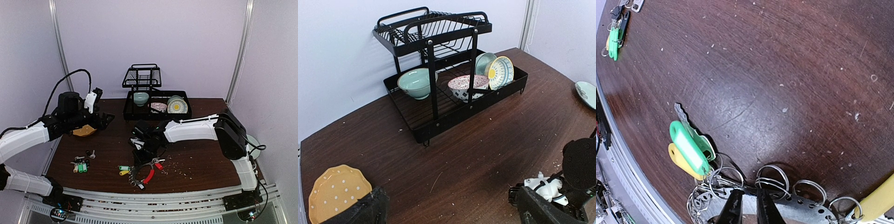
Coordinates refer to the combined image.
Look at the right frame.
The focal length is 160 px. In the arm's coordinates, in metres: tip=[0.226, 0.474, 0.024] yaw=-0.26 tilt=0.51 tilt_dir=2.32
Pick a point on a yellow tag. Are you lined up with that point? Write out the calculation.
Yellow tag: pixel (679, 161)
Spot straight below the gripper: (752, 191)
Error right in the picture ~ -0.066 m
Error up in the picture ~ 0.008 m
Picture right, in the arm's axes = (cos(yaw), sin(yaw)) = (cos(-0.26), sin(-0.26)) = (0.966, -0.257)
Picture up, in the arm's axes = (-sin(yaw), cos(yaw)) = (0.257, 0.966)
Move = error right * picture right + error up * picture up = -0.066 * (0.966, -0.257) + 0.008 * (0.257, 0.966) = (-0.062, 0.025) m
Target = tip + move = (0.226, 0.474) + (-0.062, 0.025) = (0.164, 0.499) m
Distance to move = sqrt((-0.062)**2 + 0.025**2) = 0.067 m
Lined up (within 0.02 m)? 0.067 >= 0.02, so no
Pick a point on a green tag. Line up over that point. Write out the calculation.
Green tag: pixel (689, 147)
Spot straight below the gripper: (752, 191)
Error right in the picture ~ -0.047 m
Error up in the picture ~ 0.027 m
Picture right, in the arm's axes = (cos(yaw), sin(yaw)) = (cos(-0.26), sin(-0.26)) = (0.966, -0.257)
Picture up, in the arm's axes = (-sin(yaw), cos(yaw)) = (0.257, 0.966)
Move = error right * picture right + error up * picture up = -0.047 * (0.966, -0.257) + 0.027 * (0.257, 0.966) = (-0.038, 0.038) m
Target = tip + move = (0.226, 0.474) + (-0.038, 0.038) = (0.188, 0.512) m
Distance to move = sqrt((-0.038)**2 + 0.038**2) = 0.054 m
Lined up before the move (within 0.02 m)? 0.054 >= 0.02, so no
